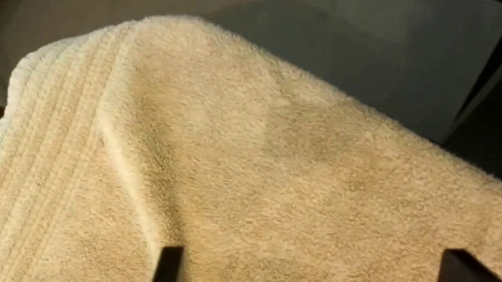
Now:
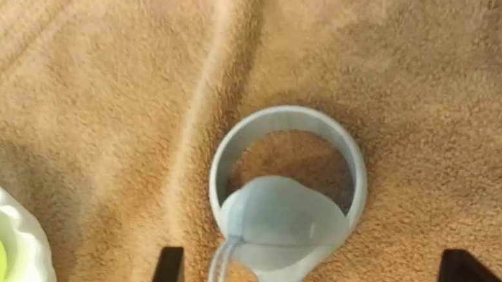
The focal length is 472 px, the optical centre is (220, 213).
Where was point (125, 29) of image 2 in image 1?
[81, 278]
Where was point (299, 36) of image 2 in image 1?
[219, 249]
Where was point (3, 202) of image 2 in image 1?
out of view
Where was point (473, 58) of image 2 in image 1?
[354, 232]
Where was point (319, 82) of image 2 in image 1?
[247, 280]
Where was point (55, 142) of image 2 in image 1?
out of view
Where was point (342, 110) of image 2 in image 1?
out of view
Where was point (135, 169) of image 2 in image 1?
out of view
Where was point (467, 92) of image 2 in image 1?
[360, 259]
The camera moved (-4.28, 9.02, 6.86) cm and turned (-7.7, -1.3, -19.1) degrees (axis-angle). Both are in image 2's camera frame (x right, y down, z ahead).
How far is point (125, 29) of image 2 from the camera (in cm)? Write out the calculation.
Same point in image 1: (81, 278)
Lens distortion: small
With the camera's turn undone = (81, 278) rotated by (7.7, 1.3, 19.1) degrees = (90, 168)
Shift in y = 168 - 29 = 139 px
Pixels from centre = 168 - 213 = -45 px
Depth = (focal length × move down - pixels from centre × move ahead) / shift = (472 × 9.02 - (-45) × 6.86) / 139 = (4257.44 - (-308.7)) / 139 = 4566.14 / 139 = 32.8 cm
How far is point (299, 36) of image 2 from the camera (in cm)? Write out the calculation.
Same point in image 1: (219, 249)
Lens distortion: small
With the camera's turn undone = (219, 249) rotated by (7.7, 1.3, 19.1) degrees = (228, 186)
Shift in y = 186 - 36 = 150 px
Pixels from centre = 186 - 213 = -27 px
Depth = (focal length × move down - pixels from centre × move ahead) / shift = (472 × 9.02 - (-27) × 6.86) / 150 = (4257.44 - (-185.22)) / 150 = 4442.66 / 150 = 29.6 cm
